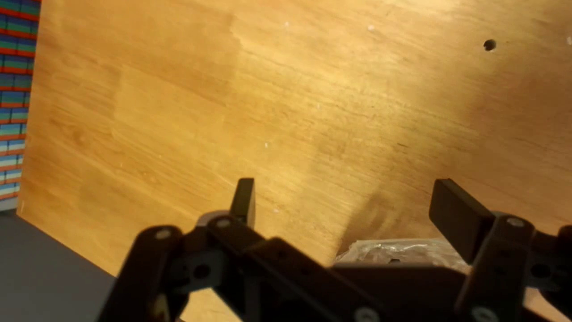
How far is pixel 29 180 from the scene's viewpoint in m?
0.518

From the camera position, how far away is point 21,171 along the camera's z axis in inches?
20.43

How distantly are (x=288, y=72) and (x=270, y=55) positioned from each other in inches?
1.09

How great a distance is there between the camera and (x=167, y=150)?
1.374ft

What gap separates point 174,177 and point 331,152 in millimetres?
208

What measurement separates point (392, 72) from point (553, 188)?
172 mm

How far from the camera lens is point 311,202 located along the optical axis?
0.363 meters

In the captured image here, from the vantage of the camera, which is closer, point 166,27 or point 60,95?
point 166,27

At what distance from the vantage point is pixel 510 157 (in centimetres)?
29.2

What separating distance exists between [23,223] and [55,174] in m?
0.122

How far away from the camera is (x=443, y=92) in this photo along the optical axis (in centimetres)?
30.3

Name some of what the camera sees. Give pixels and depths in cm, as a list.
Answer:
- bag [407,247]: 33.3 cm

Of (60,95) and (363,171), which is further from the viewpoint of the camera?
(60,95)

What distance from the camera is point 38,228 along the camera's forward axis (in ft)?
1.751

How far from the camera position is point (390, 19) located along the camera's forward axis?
309 millimetres

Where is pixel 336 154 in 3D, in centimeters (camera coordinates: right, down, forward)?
(5.2, -0.9, 34.6)

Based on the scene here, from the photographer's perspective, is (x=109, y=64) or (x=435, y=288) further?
(x=109, y=64)

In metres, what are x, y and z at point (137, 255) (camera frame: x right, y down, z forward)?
(-0.044, 0.027, 0.095)
